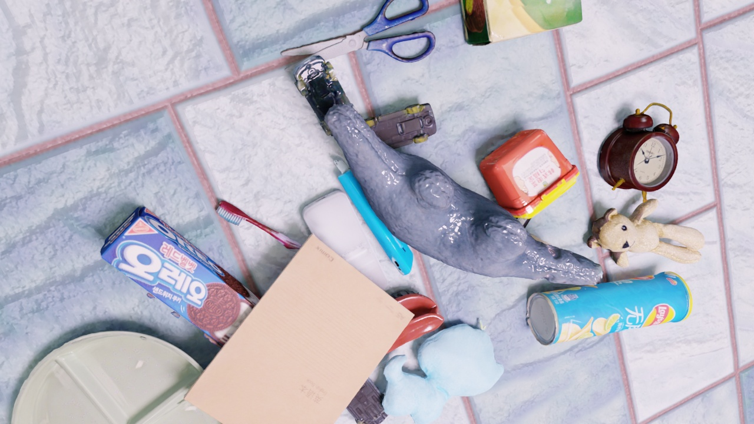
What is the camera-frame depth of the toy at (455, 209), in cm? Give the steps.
Edges: (326, 112), (595, 284)
Real size parallel to the image plane ≈ 34.9 cm
Size in pixels = √((595 - 326)² + (284 - 112)²) = 319 px
Focal length ≈ 540 px
Distance from the camera = focal length × real size / size in pixels = 540 × 34.9 / 319 = 59.1 cm
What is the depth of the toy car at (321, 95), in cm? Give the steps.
Edges: (292, 73), (331, 133)
Real size parallel to the image plane ≈ 7.6 cm
Size in pixels = √((331 - 292)² + (133 - 73)²) = 72 px
Distance from the camera = focal length × real size / size in pixels = 540 × 7.6 / 72 = 57.0 cm
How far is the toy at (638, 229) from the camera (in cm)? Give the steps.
Edges: (586, 243), (704, 237)
Real size parallel to the image plane ≈ 15.7 cm
Size in pixels = √((704 - 586)² + (243 - 237)²) = 118 px
Distance from the camera = focal length × real size / size in pixels = 540 × 15.7 / 118 = 71.8 cm
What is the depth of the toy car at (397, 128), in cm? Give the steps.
Edges: (371, 128), (432, 110)
Real size parallel to the image plane ≈ 7.1 cm
Size in pixels = √((432 - 371)² + (128 - 110)²) = 64 px
Distance from the camera = focal length × real size / size in pixels = 540 × 7.1 / 64 = 59.9 cm
